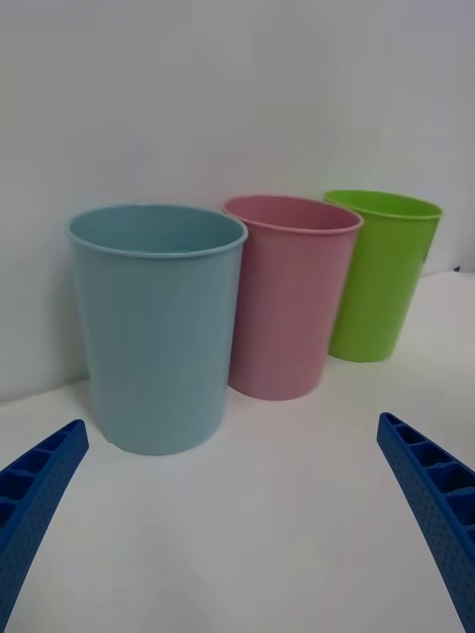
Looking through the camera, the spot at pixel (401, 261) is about 509 mm away.
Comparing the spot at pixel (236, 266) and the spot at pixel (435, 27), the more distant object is the spot at pixel (435, 27).
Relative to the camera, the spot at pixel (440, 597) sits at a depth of 288 mm.
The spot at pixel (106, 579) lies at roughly 293 mm from the camera.
